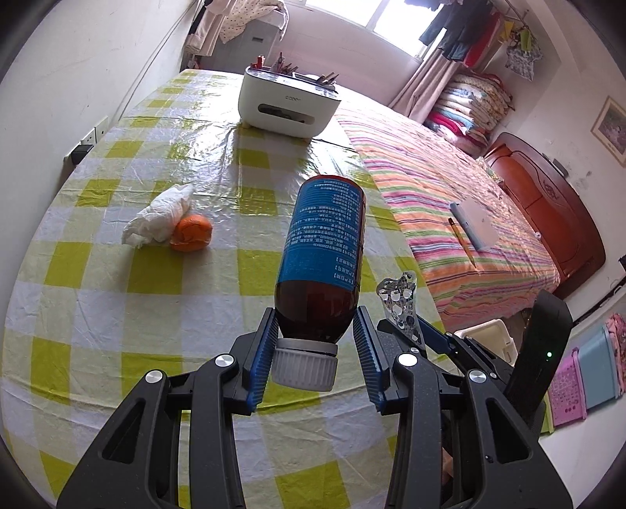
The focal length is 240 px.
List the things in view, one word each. Bottle, gripper, table, tablecloth, tissue, bed, blankets, clothes, window, baskets
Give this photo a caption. A gripper holds an upside-down bottle over a checked tablecloth.
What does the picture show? A black gripper is holding a brown bottle with a blue label above a table, with a striped bed and folded blankets behind.
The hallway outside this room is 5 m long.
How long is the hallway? 5 m
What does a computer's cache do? It keeps often-used data close at hand so it can be reached faster.
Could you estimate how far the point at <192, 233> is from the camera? approx. 211 mm
